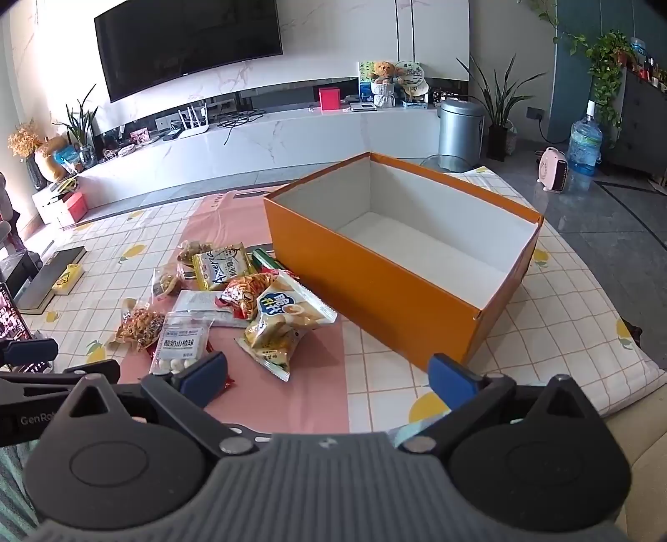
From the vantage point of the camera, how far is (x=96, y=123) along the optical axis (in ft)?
5.350

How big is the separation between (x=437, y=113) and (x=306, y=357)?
5.667 feet

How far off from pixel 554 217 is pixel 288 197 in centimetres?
147.5

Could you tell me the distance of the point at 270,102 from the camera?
1.782 metres

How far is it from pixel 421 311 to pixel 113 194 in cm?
232.0

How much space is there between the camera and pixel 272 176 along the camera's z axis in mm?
1722

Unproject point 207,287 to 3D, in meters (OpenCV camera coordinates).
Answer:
(-0.174, 0.007, 0.426)

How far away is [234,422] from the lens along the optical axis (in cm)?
28.9

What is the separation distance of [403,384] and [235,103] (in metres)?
2.030

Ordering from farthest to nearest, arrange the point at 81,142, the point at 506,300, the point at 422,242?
the point at 81,142
the point at 422,242
the point at 506,300

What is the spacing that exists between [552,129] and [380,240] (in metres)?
2.433

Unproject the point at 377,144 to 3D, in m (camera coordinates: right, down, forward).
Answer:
(0.285, -0.823, 1.732)

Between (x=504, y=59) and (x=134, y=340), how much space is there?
2.465m

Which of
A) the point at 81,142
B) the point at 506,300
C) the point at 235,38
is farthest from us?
the point at 81,142

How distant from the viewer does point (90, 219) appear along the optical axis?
1.720 m

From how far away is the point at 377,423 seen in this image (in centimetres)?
28.0

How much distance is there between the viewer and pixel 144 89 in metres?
1.473

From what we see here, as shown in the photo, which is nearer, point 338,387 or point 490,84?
point 338,387

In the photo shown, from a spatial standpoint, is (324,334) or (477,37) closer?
(324,334)

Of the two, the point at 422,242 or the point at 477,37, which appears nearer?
the point at 422,242

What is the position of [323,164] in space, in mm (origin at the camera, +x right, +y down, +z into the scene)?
(-34, -698, 1778)

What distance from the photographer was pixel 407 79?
1.595m

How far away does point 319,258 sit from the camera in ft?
1.168
